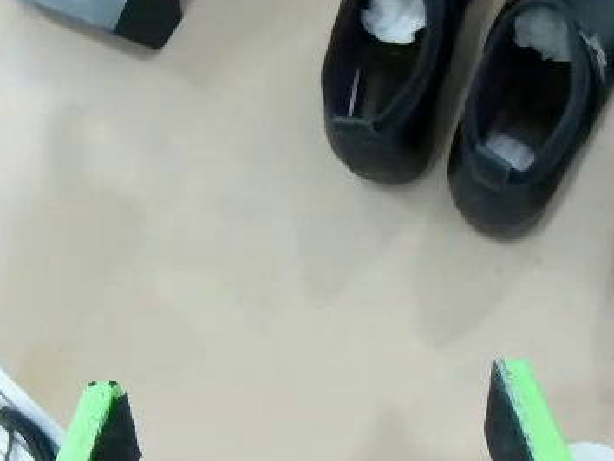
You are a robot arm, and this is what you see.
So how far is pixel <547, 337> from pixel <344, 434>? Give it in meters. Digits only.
0.148
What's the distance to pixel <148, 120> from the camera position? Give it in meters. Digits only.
0.521
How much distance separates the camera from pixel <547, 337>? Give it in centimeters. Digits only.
38.1
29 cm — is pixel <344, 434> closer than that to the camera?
No
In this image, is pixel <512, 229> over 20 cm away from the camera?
Yes
